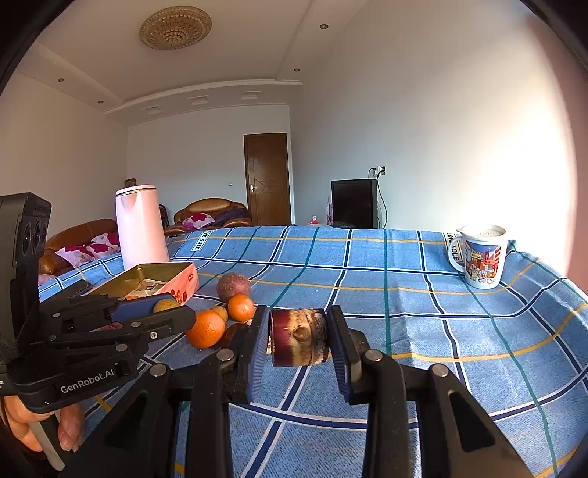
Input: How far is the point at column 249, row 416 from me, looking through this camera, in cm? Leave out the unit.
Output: 13.8
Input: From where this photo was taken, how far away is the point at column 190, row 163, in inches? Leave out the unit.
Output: 150.4
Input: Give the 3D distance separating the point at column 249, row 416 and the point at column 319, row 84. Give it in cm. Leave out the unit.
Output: 332.8
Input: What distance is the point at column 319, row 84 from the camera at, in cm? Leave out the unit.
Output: 242.0
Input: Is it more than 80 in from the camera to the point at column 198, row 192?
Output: yes
